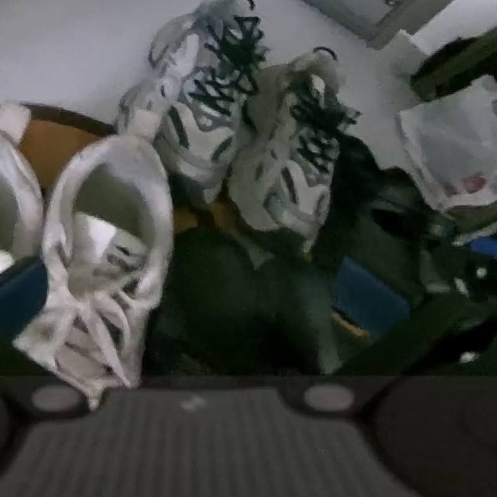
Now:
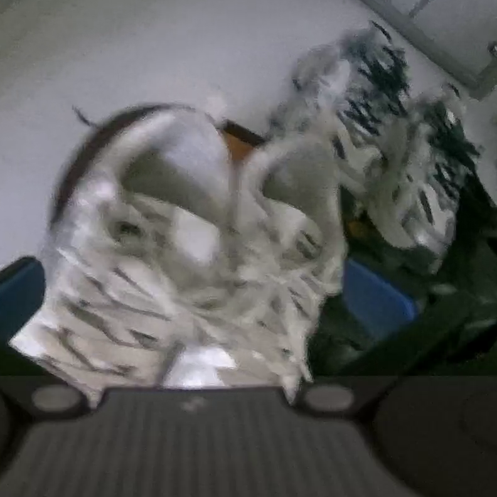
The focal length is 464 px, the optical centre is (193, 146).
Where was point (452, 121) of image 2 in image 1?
[319, 89]
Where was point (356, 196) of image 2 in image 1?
[202, 184]
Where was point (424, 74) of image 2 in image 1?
[312, 30]
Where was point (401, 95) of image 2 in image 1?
[253, 69]
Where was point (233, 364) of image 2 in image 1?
hidden
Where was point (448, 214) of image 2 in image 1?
[320, 189]
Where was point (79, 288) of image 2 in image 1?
out of view
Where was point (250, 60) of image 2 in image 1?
[103, 42]
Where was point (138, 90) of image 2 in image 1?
out of view
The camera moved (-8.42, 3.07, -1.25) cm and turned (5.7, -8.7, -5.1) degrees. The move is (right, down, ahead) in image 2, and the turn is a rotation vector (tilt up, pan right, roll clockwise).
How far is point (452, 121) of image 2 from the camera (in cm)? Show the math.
In image 1: (319, 89)
Lens distortion: too large to triangulate
Estimated depth: about 46.5 cm
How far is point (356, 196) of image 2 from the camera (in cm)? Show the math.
In image 1: (202, 184)
Lens distortion: too large to triangulate
Estimated depth: about 40.4 cm
